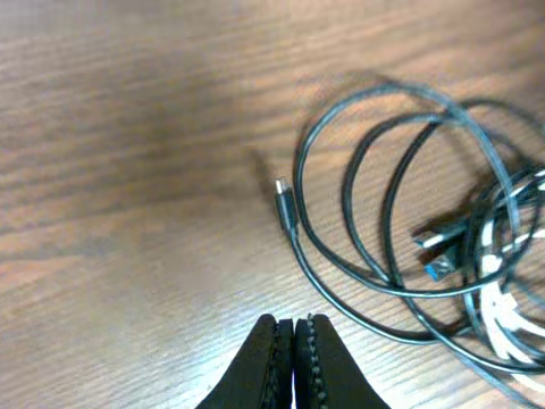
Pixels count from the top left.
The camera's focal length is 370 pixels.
Prompt: Which is closer: the point at (442, 133), the point at (95, 299)?
A: the point at (442, 133)
B: the point at (95, 299)
Response: B

Prompt: Give me the depth of the point at (211, 34).
A: 382 millimetres
B: 235 millimetres
Response: B

Prompt: Give me the depth of the point at (301, 47).
A: 242 millimetres
B: 900 millimetres
C: 466 millimetres
Response: A

